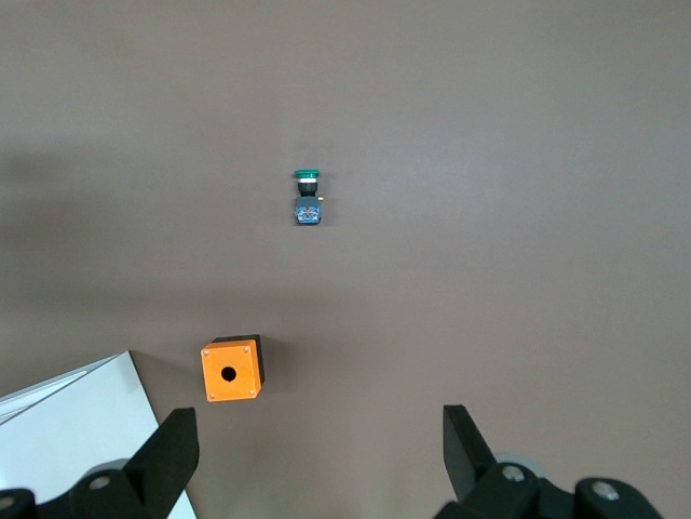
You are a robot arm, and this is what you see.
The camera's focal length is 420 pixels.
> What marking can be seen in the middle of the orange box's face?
There is a round black hole in the middle of its face.
> Give me the depth of the orange box near (229, 369). (in inches)
24.0 inches
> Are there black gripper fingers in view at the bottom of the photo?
Yes, black gripper fingers reach in at the bottom left and bottom right.
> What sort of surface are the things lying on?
A plain, smooth grey-beige surface
> From the camera's point of view, is the spot at (390, 366) more than 40 inches away? (yes/no)
no
> Would you say the spot at (661, 226) sits under 20 inches away from the camera? (yes/no)
no
